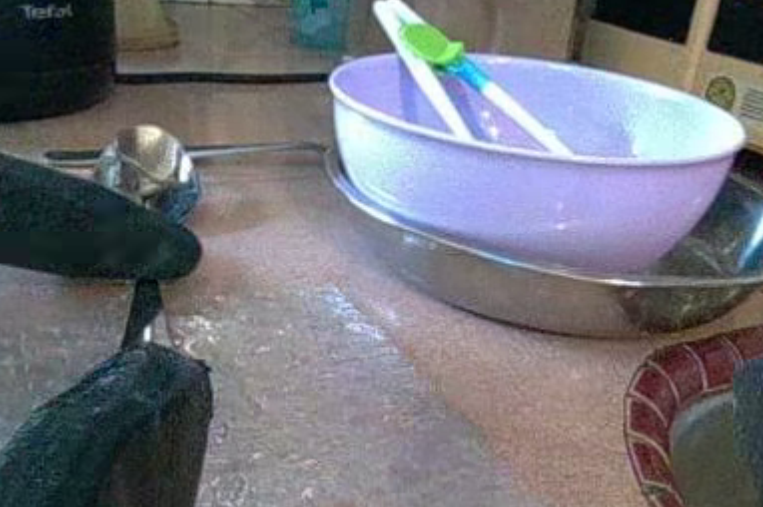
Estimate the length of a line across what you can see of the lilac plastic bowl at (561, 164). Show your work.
Physical size ≈ 12.4 cm
Edges: (334, 116), (711, 197)
Apparent size = sqrt((711 - 334)^2 + (197 - 116)^2) = 386 px
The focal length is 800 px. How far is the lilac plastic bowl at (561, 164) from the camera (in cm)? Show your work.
Depth = focal length * physical size / apparent size = 800 * 12.4 / 386 = 25.7 cm
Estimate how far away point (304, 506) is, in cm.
18.1
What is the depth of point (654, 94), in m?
0.327
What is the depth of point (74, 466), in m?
0.067
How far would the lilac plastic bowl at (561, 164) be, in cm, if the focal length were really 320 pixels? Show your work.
Depth = focal length * physical size / apparent size = 320 * 12.4 / 386 = 10.3 cm
